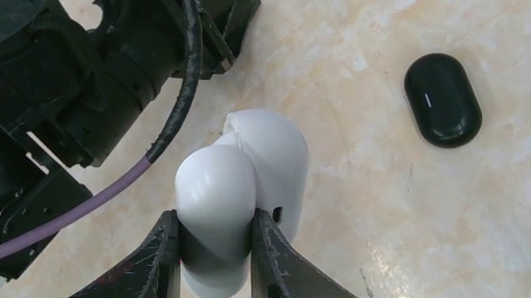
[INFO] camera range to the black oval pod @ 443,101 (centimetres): 29.5
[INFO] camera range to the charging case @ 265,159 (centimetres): 13.6
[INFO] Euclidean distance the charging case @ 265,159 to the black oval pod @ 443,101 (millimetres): 208
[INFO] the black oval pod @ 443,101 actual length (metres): 0.066
